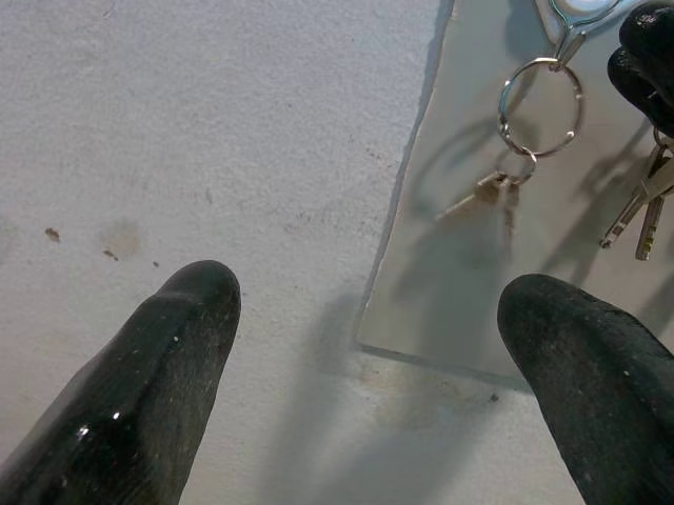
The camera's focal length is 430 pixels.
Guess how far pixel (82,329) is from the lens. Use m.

about 0.259 m

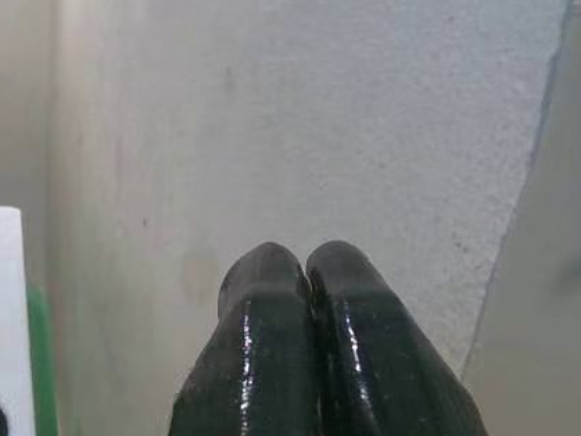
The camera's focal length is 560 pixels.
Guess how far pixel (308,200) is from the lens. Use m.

about 0.262 m

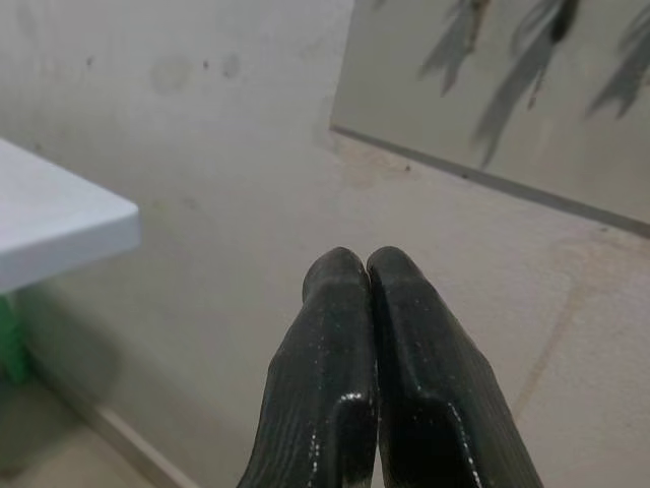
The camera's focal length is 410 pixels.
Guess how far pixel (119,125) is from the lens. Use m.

about 0.598 m

